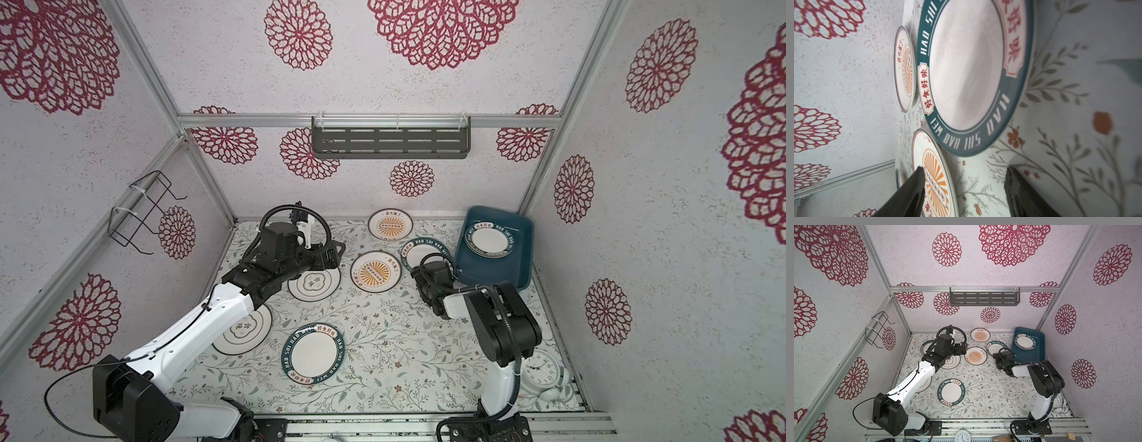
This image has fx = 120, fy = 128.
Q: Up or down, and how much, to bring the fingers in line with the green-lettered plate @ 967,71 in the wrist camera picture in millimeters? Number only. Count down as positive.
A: -59
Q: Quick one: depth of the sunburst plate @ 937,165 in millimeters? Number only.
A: 198
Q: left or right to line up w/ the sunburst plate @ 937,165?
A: left
